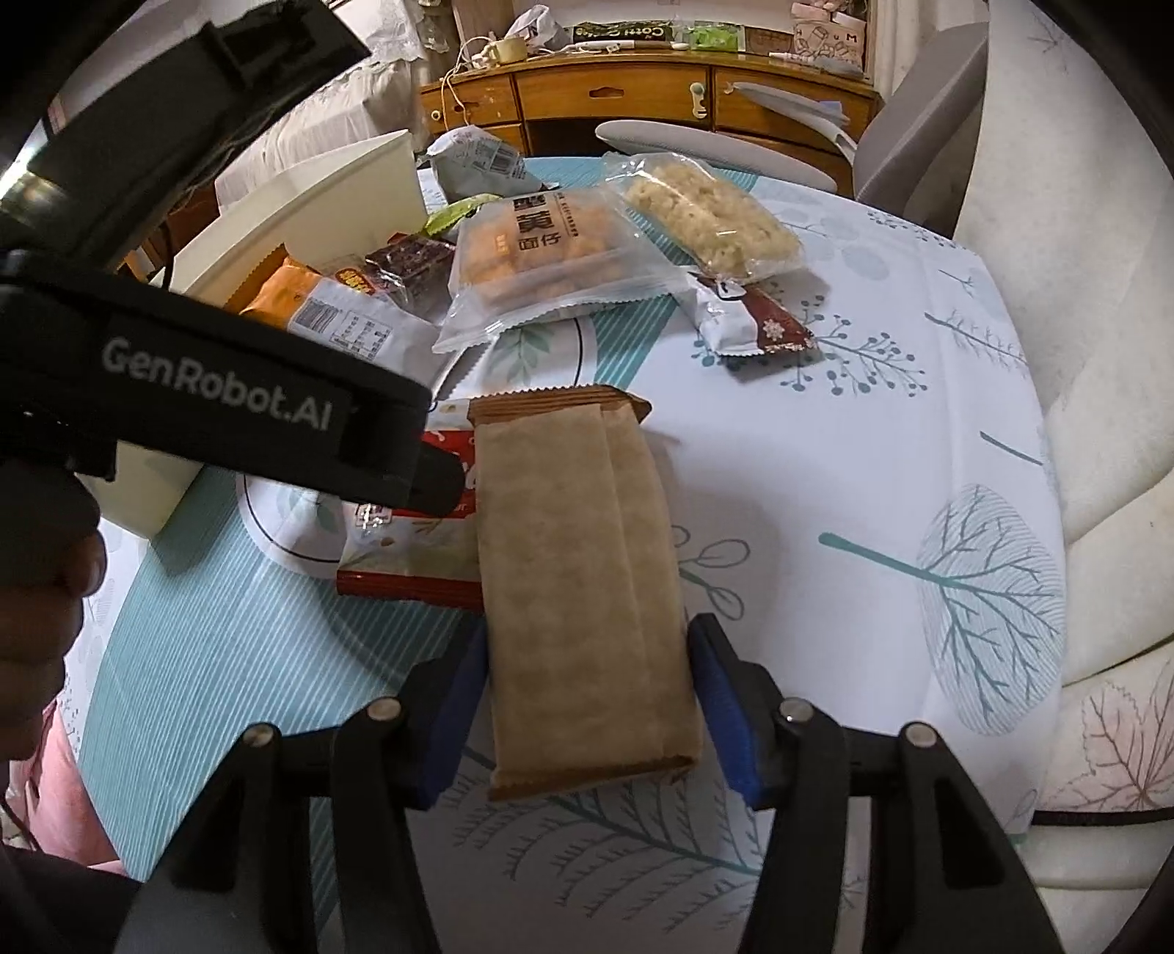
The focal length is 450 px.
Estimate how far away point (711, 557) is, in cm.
14.1
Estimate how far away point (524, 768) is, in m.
0.101
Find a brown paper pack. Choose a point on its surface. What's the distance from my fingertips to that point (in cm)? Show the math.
Where the fingertips would meet: pixel (593, 630), depth ≈ 12.9 cm
Brown paper pack: pixel (587, 579), depth ≈ 12.3 cm
Ahead = object depth - fingertip depth = 12.3 - 12.9 = -0.6 cm
Right of the fingertips ≈ -0.2 cm
Down from the fingertips ≈ -1.6 cm
Straight-line distance = sqrt(ahead^2 + right^2 + down^2) = sqrt((-0.6)^2 + (-0.2)^2 + (-1.6)^2) = 1.7 cm
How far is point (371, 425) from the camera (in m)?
0.063
